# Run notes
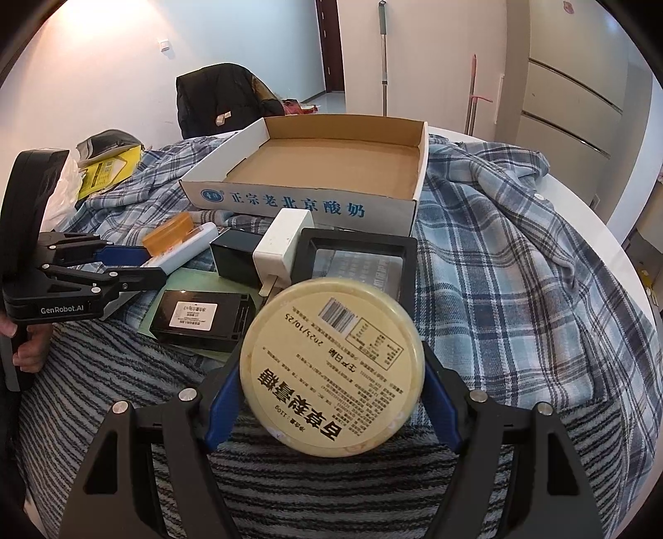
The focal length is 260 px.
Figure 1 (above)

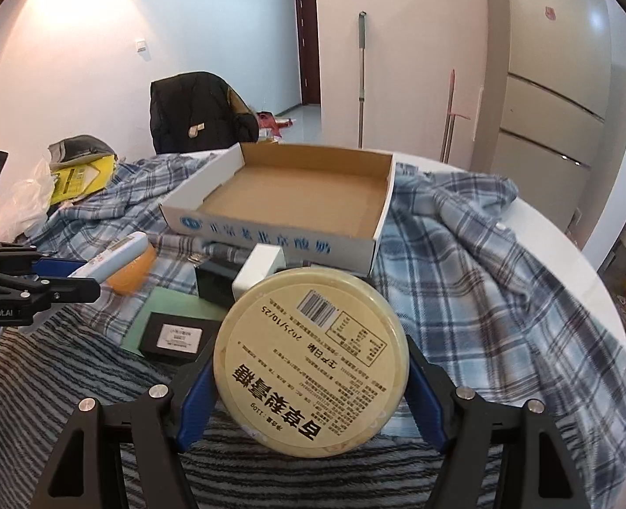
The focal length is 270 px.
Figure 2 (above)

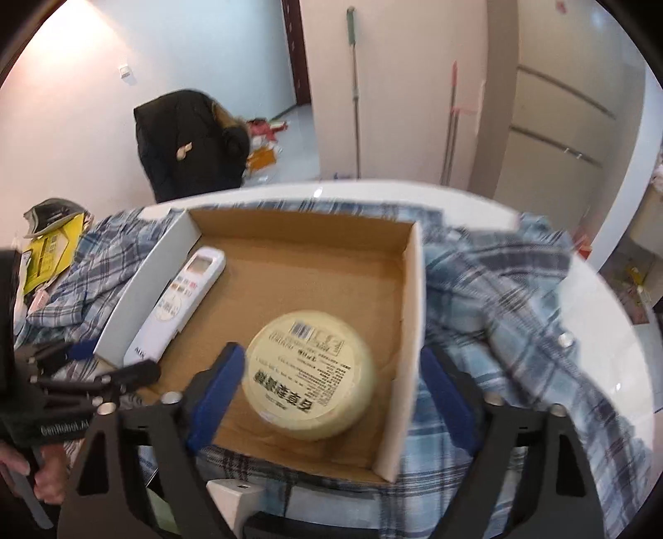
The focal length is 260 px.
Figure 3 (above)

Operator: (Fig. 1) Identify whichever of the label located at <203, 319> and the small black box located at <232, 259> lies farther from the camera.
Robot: The more distant is the small black box.
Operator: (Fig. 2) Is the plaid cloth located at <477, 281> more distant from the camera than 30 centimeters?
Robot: no
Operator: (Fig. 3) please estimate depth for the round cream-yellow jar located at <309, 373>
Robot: Somewhere near 12.2 centimeters.
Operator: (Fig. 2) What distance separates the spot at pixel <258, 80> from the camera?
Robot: Looks like 276.0 centimeters.
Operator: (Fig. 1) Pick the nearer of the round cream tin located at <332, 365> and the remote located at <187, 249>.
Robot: The round cream tin sits closer.
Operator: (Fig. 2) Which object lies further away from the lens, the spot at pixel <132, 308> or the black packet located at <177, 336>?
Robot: The spot at pixel <132, 308>, it's more distant.
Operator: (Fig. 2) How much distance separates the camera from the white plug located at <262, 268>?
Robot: 18.7 centimeters or so.
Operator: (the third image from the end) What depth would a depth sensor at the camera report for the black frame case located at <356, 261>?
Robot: I'd say 15.4 centimeters.
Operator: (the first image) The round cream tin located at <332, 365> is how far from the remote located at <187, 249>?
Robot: My estimate is 16.7 centimeters.
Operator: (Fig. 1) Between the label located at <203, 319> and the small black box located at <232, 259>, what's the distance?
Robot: It's about 4.9 centimeters.
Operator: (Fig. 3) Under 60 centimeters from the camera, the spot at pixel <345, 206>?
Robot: yes
